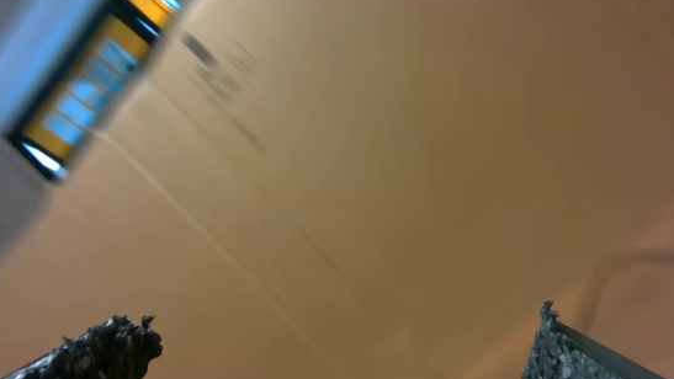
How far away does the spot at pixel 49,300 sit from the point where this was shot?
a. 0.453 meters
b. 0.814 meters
b.
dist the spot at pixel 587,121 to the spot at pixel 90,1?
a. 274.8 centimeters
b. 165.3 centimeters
a.
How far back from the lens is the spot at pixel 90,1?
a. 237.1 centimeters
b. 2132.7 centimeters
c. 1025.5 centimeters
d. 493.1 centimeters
a.
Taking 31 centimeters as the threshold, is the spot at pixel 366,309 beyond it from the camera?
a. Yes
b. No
a.
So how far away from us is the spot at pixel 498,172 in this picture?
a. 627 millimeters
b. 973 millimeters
a.
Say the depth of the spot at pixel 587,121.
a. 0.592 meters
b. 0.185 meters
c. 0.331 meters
a.
